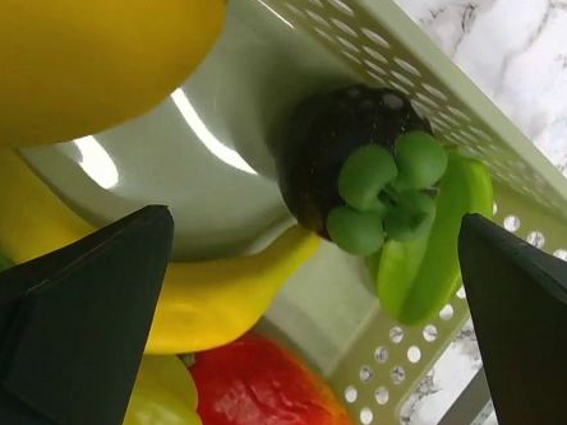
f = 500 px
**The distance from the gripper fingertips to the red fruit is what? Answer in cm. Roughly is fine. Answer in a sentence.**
The distance separating the red fruit from the fingertips is 11cm.

